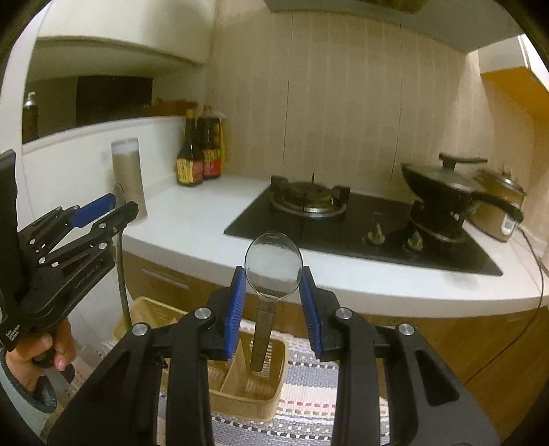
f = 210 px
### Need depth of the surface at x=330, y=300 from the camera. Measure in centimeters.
8.9 centimeters.

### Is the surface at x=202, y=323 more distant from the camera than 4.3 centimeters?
Yes.

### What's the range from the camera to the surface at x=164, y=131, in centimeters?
59.4 centimeters.

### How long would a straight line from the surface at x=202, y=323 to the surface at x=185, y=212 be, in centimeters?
47.4 centimeters.

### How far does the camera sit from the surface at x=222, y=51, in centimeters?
66.1 centimeters.

